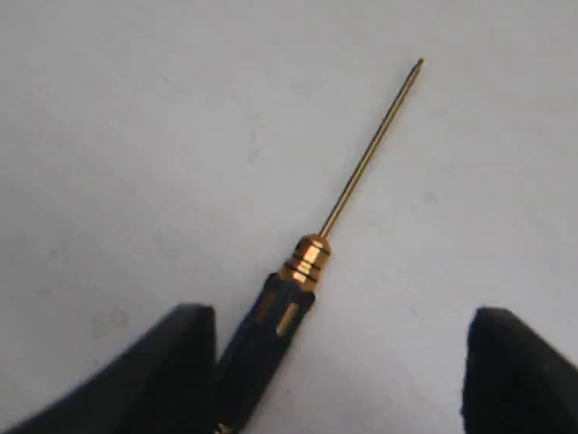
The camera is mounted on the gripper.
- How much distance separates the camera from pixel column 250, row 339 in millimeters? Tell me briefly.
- 232 mm from the camera.
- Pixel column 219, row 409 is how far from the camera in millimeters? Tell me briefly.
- 228 mm or so.
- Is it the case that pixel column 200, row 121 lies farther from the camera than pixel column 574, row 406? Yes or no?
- Yes.
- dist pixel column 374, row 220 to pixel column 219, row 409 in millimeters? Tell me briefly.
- roughly 87 mm
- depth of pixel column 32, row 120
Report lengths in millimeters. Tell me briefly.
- About 268 mm from the camera.
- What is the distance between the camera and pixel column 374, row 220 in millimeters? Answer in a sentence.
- Pixel column 374, row 220 sits about 256 mm away.
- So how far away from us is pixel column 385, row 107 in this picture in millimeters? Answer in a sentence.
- It's 265 mm away.
